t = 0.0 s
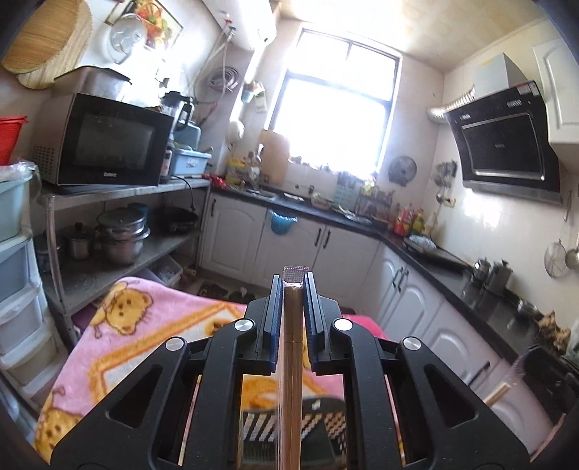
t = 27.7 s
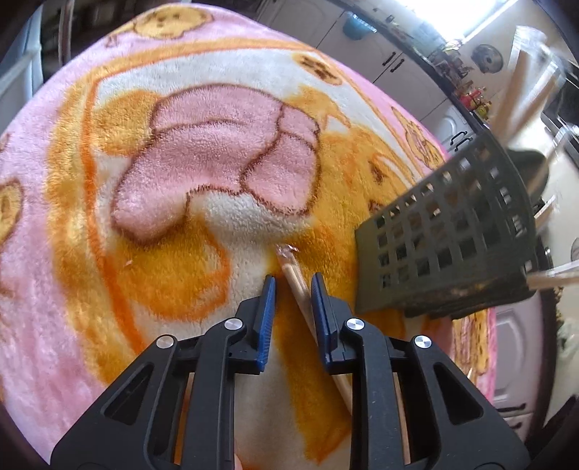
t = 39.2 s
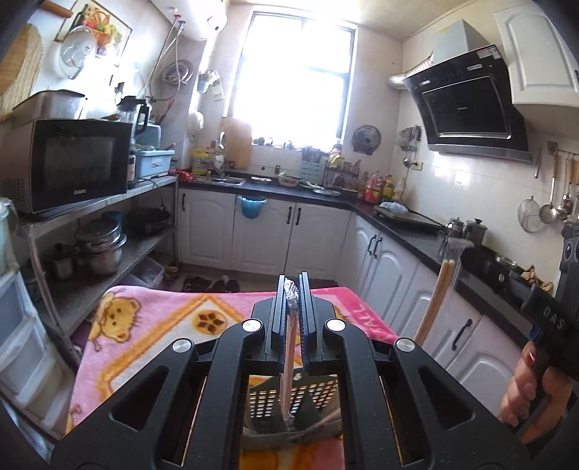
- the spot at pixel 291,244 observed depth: 162.9 cm
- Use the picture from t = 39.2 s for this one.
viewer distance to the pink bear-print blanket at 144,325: 42.7 cm
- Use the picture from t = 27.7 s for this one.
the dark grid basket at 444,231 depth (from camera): 9.6 cm
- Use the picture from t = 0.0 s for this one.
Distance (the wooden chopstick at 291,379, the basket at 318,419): 21.3 cm
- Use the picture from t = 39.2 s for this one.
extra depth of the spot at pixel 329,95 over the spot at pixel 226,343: 184.5 cm
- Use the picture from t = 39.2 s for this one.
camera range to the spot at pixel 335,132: 202.1 cm
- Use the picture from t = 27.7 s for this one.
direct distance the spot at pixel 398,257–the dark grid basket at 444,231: 3.4 cm
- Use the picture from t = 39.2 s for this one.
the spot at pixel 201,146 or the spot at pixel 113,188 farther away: The spot at pixel 201,146
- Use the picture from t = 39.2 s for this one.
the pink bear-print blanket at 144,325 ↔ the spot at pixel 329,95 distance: 229.3 cm
